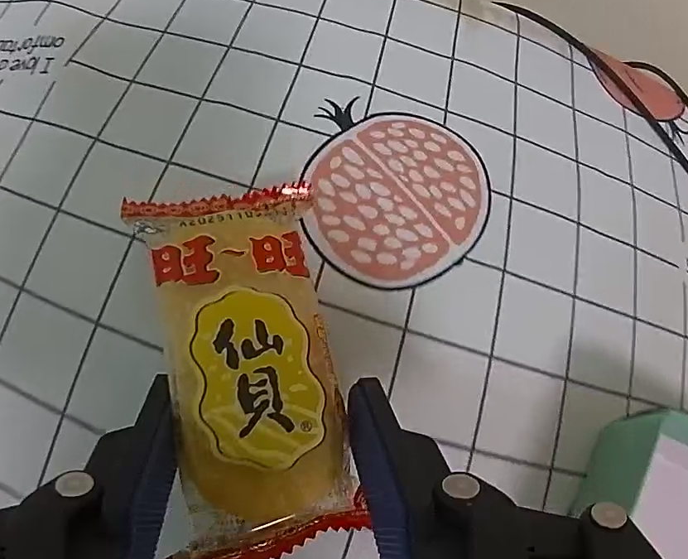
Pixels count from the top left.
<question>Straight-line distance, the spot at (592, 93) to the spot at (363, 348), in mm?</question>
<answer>Somewhere around 163 millimetres.</answer>
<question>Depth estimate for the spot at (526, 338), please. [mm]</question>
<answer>It's 158 millimetres away.</answer>
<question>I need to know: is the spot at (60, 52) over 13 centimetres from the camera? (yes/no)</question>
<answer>Yes.</answer>
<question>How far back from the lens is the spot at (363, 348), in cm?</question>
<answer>Roughly 14.9 centimetres.</answer>
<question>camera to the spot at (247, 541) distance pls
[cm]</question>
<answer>It's about 9.7 centimetres away.</answer>
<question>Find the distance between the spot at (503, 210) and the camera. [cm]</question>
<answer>That's 17.4 centimetres.</answer>
